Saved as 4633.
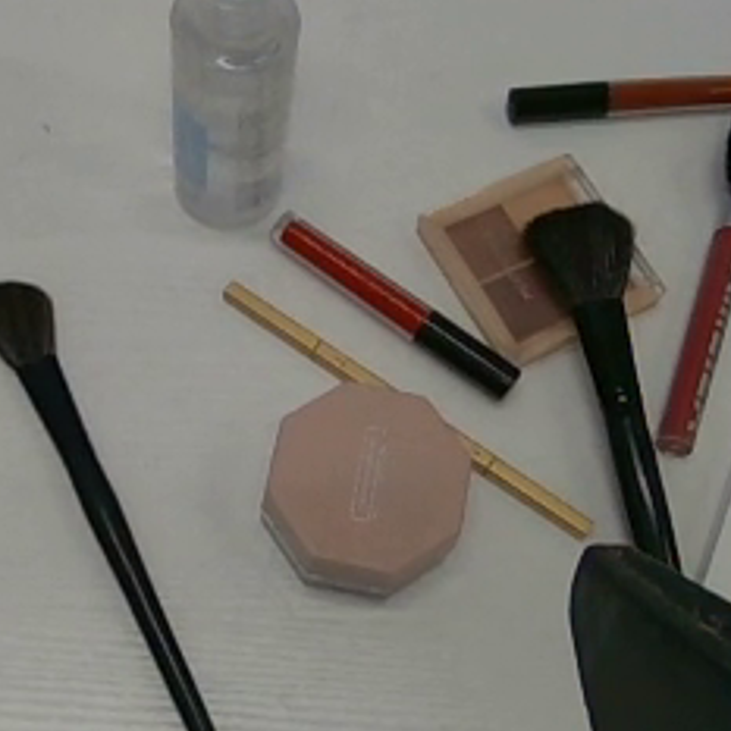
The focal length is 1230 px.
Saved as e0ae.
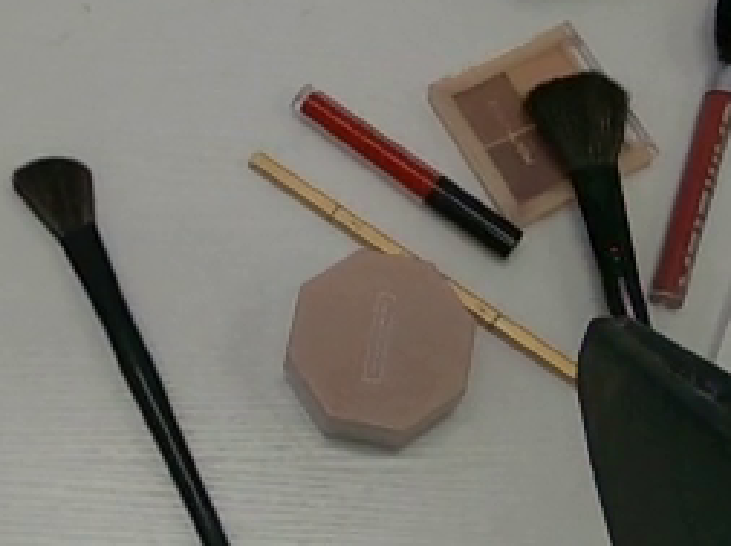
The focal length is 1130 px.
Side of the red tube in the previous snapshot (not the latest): right.
